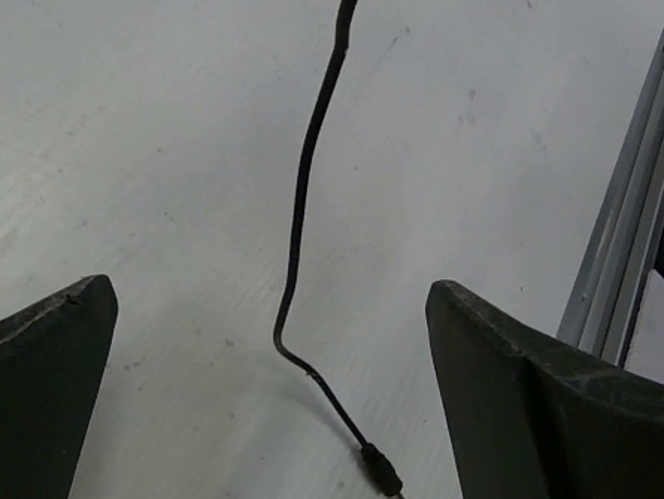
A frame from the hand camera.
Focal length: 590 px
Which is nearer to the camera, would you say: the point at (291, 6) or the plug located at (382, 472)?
The plug located at (382, 472).
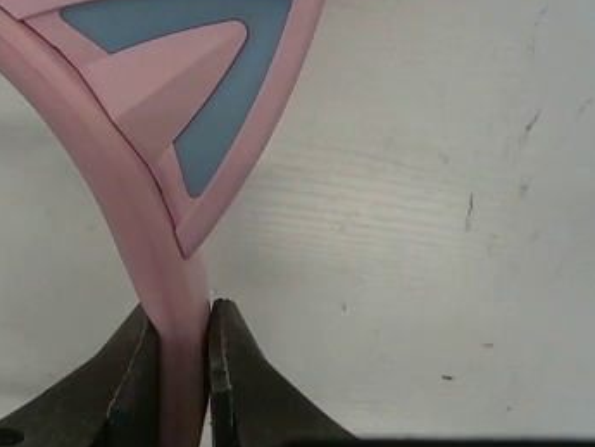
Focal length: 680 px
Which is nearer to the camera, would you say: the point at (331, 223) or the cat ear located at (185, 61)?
The cat ear located at (185, 61).
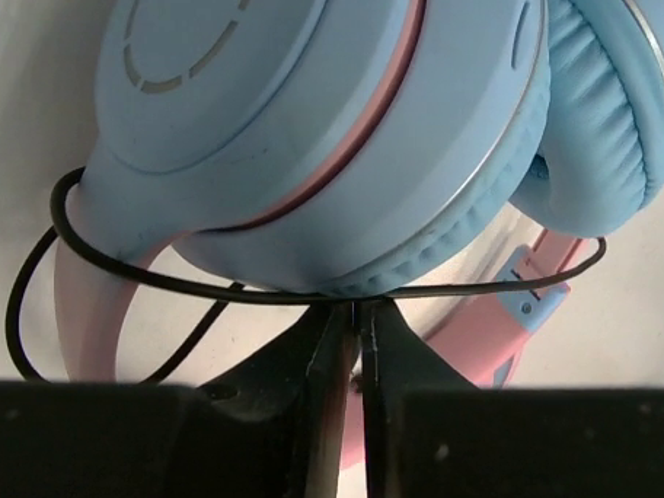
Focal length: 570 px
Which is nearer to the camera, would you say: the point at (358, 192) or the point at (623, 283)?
The point at (358, 192).
